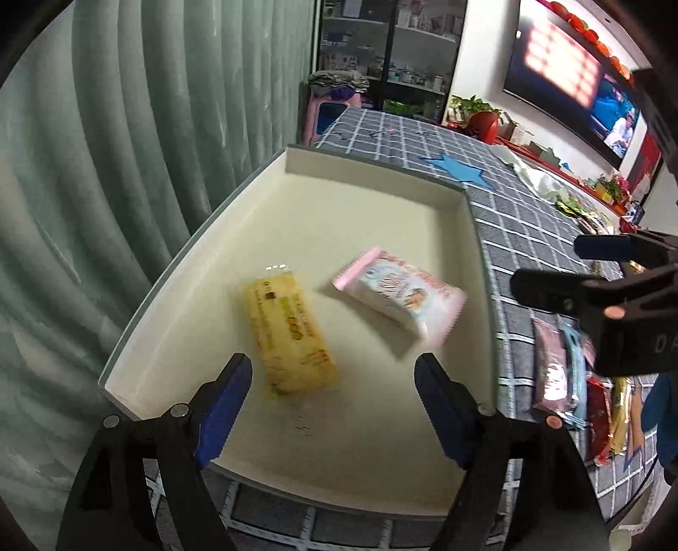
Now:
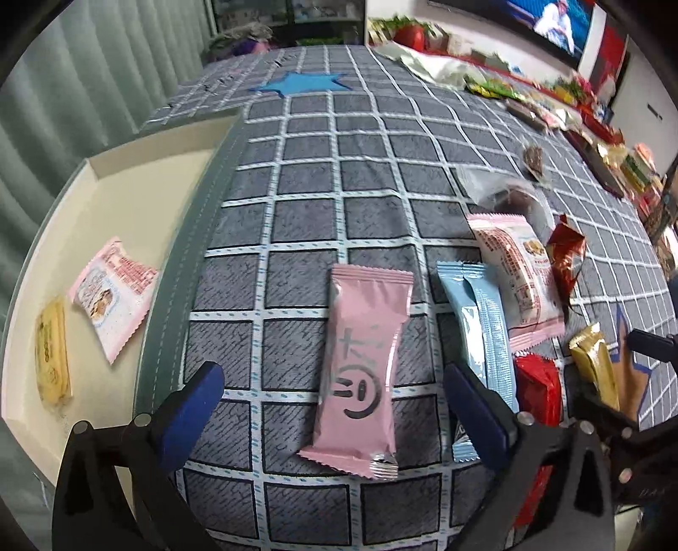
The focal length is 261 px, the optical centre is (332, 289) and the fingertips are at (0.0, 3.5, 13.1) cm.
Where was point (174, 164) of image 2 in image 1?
[390, 201]
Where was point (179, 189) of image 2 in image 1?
[418, 229]
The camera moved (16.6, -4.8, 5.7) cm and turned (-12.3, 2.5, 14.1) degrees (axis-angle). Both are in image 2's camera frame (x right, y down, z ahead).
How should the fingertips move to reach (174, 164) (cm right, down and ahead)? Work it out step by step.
In image 1: (390, 201)
Lens distortion: too large to triangulate
Estimated depth ≈ 17.8 cm
Right of the camera ≈ -13.8 cm
Down from the camera ≈ -10.9 cm
Offset = (right, down, depth) - fingertips = (-13.8, -10.9, 17.8) - (0.0, 3.5, 13.1) = (-13.8, -14.4, 4.7) cm
Between the fingers? no
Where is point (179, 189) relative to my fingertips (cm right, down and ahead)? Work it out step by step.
In image 1: (418, 229)
Lens distortion: too large to triangulate
Estimated depth ≈ 16.2 cm
Right of the camera ≈ -11.6 cm
Down from the camera ≈ -7.6 cm
Offset = (right, down, depth) - fingertips = (-11.6, -7.6, 16.2) - (0.0, 3.5, 13.1) = (-11.6, -11.1, 3.1) cm
Between the fingers? no
